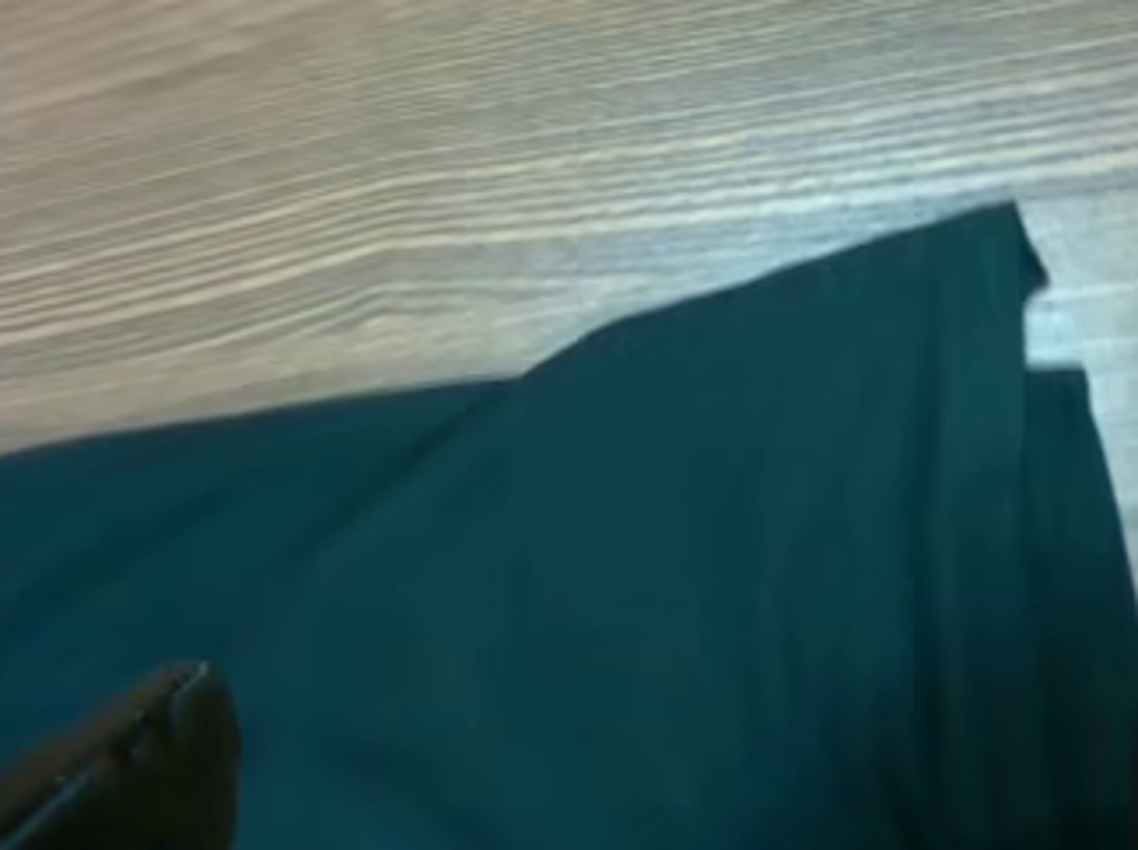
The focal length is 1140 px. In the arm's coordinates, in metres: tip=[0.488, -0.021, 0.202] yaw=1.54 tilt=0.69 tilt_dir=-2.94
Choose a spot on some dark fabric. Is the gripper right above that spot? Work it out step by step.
Dark fabric: at (663, 617)
Going straight down, the gripper lands at: (830, 635)
Offset right in the picture ≈ -0.044 m
Offset up in the picture ≈ 0.005 m
Picture right, in the arm's axes = (cos(yaw), sin(yaw)) = (cos(1.54), sin(1.54)) = (0.031, 1.000)
Picture up, in the arm's axes = (-sin(yaw), cos(yaw)) = (-1.000, 0.031)
Move = offset right × picture right + offset up × picture up = -0.044 × (0.031, 1.000) + 0.005 × (-1.000, 0.031) = (-0.006, -0.044) m
Goal = tip + move = (0.488, -0.021) + (-0.006, -0.044) = (0.482, -0.065) m
Distance to move = √((-0.006)² + (-0.044)²) = 0.044 m
Lined up (within 0.02 m)? 0.044 ≥ 0.02, so no
